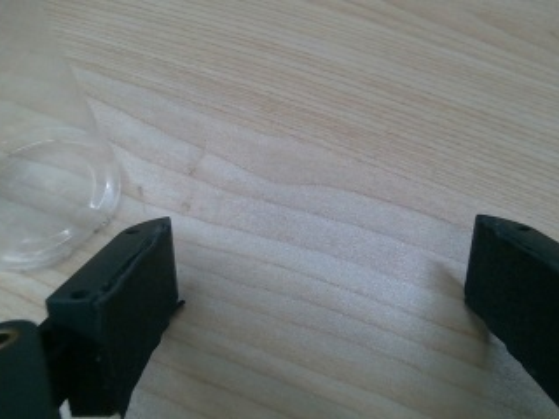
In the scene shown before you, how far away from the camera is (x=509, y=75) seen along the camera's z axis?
14.5 cm

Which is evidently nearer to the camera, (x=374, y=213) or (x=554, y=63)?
(x=374, y=213)

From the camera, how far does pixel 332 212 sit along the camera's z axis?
0.385ft

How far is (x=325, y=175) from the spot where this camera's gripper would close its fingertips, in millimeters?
22

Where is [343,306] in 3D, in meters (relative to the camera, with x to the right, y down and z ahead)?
(0.017, 0.027, 0.103)

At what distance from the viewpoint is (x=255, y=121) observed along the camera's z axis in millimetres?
136

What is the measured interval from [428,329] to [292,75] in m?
0.10

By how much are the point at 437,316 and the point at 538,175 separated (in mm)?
62

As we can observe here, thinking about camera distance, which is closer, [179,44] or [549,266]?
[549,266]

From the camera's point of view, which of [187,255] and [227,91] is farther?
[227,91]

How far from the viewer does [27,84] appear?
147 millimetres

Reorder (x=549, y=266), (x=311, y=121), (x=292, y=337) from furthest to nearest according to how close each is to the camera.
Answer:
(x=311, y=121)
(x=292, y=337)
(x=549, y=266)

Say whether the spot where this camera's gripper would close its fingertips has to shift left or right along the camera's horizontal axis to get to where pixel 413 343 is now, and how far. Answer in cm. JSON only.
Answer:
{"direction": "right", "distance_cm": 2.4}

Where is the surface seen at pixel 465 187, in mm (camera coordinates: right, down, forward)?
(60, -7, 121)

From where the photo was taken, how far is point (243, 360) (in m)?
0.10

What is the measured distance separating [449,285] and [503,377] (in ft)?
0.08

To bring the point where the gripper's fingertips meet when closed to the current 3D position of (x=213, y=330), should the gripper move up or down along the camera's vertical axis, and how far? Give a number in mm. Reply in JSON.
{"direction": "down", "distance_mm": 26}

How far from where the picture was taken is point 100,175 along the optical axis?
12.5cm

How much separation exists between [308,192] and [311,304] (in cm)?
3.6

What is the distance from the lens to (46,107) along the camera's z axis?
0.14 meters

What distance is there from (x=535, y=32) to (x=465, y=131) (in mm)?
68

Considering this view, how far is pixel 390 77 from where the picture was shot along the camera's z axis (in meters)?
0.14

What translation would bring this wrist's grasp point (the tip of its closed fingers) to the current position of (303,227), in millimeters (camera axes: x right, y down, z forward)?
(-4, -1, 3)

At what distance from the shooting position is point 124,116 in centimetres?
13.8

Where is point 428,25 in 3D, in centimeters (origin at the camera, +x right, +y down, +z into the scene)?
(6.4, -7.9, 16.0)

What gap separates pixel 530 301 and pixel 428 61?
110mm

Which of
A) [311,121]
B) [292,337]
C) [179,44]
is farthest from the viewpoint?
[179,44]
